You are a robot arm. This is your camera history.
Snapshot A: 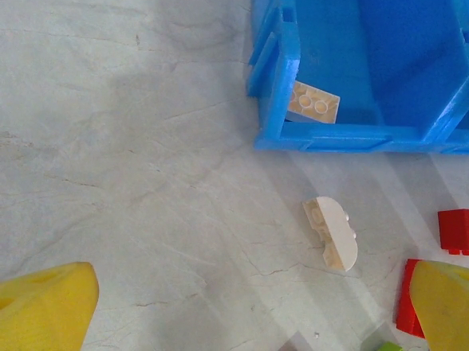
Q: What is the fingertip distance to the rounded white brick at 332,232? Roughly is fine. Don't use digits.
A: Eighteen centimetres.
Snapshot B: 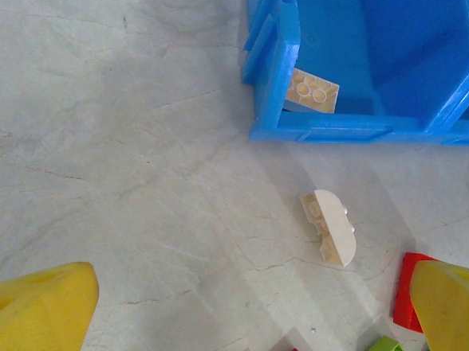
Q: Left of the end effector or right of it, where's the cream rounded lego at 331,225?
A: Right.
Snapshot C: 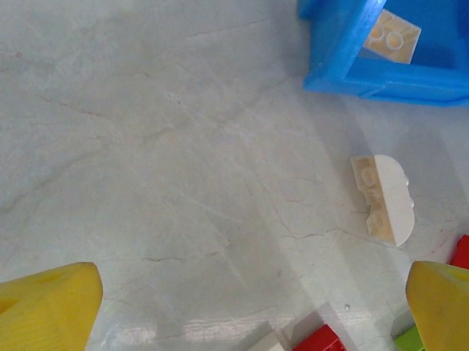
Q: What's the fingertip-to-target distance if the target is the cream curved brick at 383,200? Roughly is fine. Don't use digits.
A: Fifteen centimetres.
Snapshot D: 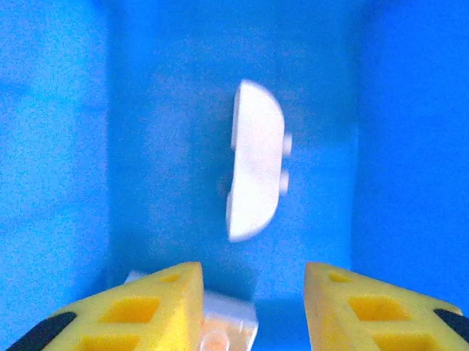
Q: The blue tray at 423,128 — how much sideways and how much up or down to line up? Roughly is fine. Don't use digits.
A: Right by seven centimetres; up by three centimetres.
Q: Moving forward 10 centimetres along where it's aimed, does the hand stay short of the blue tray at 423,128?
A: No.
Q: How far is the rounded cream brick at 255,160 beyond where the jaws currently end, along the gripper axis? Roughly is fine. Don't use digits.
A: Five centimetres.
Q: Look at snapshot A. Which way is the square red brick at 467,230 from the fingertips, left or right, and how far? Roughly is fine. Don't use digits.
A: Right by twenty centimetres.
